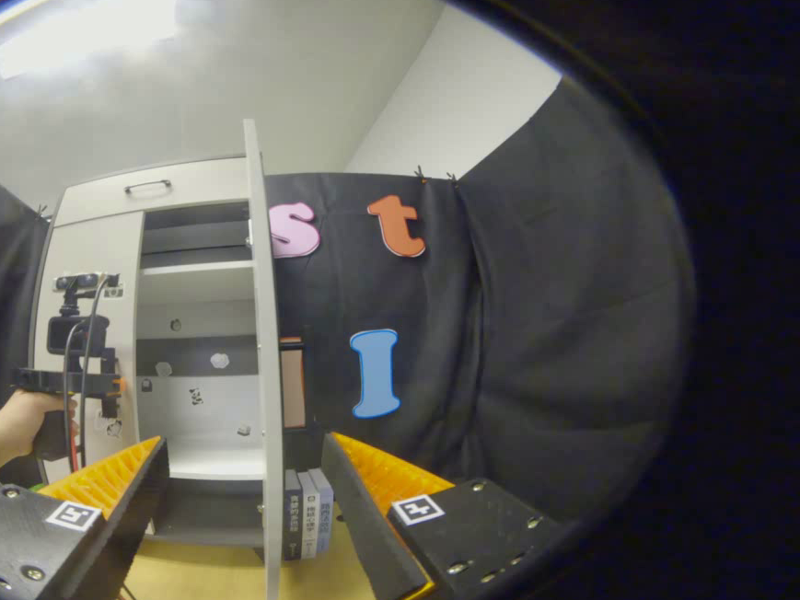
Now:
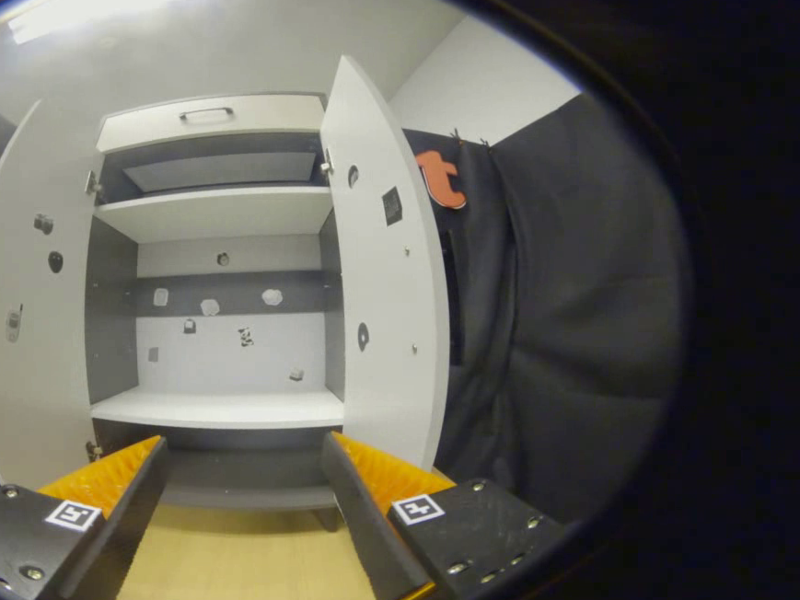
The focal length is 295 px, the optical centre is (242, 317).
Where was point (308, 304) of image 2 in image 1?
[252, 366]
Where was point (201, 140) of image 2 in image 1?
[144, 214]
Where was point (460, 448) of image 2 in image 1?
hidden
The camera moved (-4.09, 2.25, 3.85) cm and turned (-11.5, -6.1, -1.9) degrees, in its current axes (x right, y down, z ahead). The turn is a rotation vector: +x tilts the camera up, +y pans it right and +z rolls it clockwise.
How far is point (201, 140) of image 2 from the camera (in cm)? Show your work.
Match in image 1: (144, 214)
Lens distortion: too large to triangulate
Estimated depth: about 43.2 cm
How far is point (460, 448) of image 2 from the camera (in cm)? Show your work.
Match in image 1: hidden, so can't triangulate
Estimated depth: about 65.9 cm
